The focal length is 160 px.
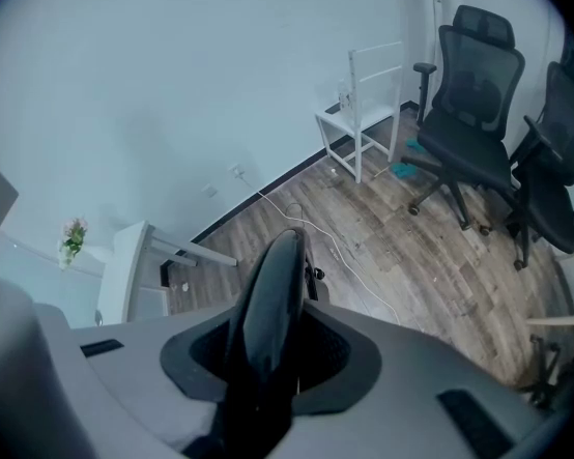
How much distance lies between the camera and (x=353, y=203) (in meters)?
1.078

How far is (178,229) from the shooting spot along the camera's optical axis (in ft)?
4.014

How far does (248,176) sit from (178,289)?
1.325 metres

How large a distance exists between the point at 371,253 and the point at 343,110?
915mm

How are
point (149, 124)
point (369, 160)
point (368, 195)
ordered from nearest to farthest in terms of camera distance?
point (149, 124) < point (368, 195) < point (369, 160)

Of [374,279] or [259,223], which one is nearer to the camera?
[374,279]

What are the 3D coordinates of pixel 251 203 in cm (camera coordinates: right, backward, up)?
(-32.5, -138.6, 23.6)

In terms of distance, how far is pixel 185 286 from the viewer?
4.337ft

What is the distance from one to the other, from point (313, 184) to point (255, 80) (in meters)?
0.852

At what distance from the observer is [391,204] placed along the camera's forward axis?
0.981 m

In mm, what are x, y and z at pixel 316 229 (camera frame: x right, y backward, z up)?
(210, -1104, -1)

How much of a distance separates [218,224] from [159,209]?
542 millimetres

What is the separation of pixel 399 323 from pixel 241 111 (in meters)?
1.529

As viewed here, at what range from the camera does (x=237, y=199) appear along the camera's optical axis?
1.286 meters

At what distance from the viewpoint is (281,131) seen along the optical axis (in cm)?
97.0

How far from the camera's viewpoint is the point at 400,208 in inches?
37.29

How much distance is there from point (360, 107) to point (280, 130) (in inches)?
21.63

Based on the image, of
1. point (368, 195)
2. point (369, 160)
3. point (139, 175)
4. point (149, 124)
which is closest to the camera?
point (149, 124)

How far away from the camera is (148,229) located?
0.578 metres

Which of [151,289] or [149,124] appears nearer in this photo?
[149,124]

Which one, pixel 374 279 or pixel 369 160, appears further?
pixel 369 160

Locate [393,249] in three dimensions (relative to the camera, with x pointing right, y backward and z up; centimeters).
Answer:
(66.3, -88.3, -12.7)

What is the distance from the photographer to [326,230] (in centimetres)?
107.6
